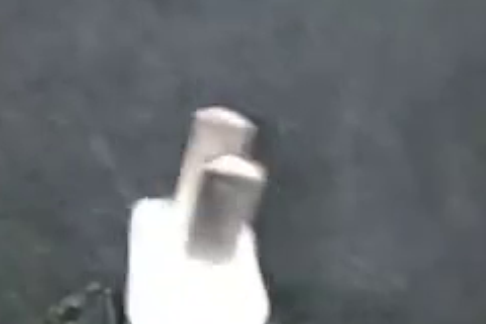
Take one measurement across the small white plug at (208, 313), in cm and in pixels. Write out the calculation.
Actual size ≈ 1.7 cm
Edges: (126, 302), (266, 321)
Apparent size = sqrt((266 - 126)^2 + (321 - 302)^2) = 141 px
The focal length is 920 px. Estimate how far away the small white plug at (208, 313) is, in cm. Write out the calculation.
Distance from the camera = focal length * actual size / apparent size = 920 * 1.7 / 141 = 11.1 cm
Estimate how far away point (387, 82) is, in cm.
11.3
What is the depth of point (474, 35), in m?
0.112
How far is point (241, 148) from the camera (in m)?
0.113
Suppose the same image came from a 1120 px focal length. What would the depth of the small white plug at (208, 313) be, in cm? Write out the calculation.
Distance from the camera = focal length * actual size / apparent size = 1120 * 1.7 / 141 = 13.5 cm
